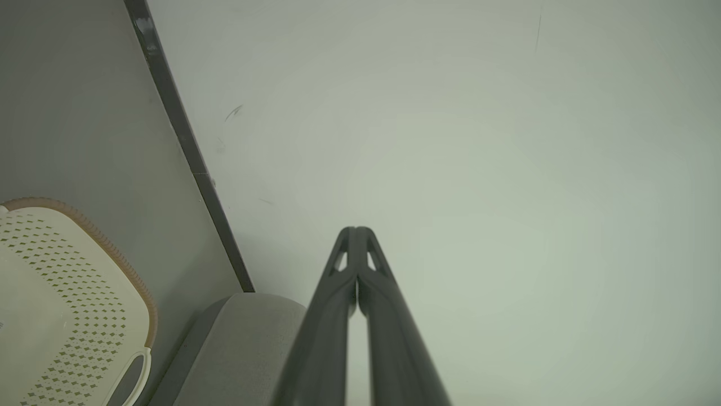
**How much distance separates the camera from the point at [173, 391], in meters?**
0.595 m

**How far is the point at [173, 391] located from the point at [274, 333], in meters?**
0.256 m

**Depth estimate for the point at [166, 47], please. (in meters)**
0.569 m

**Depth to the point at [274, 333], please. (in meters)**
0.635 m

